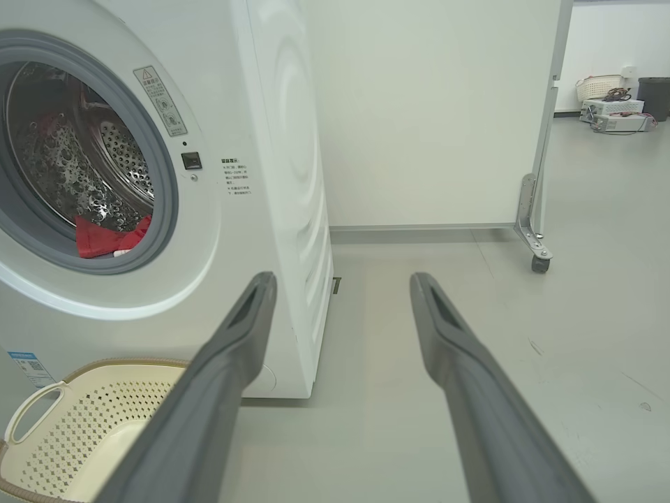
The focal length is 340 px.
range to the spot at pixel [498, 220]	41 inches
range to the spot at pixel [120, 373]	22 inches
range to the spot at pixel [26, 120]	21 inches
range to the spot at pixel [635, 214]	46 inches
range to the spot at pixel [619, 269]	36 inches
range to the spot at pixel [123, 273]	20 inches
